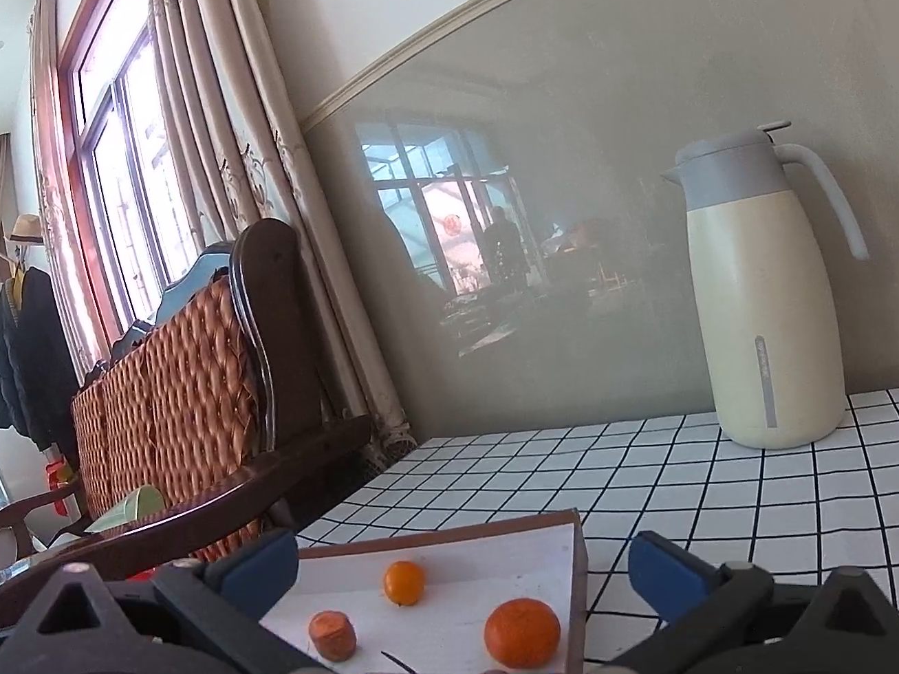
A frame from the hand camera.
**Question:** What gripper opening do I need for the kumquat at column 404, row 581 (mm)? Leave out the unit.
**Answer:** 31

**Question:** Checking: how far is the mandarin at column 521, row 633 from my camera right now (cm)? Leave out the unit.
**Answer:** 25.2

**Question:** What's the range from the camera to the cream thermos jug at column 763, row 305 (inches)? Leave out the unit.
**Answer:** 13.9

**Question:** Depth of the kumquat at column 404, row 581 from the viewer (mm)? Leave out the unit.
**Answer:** 351

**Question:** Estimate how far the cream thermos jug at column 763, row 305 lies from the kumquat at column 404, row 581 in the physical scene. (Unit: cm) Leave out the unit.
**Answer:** 34.8

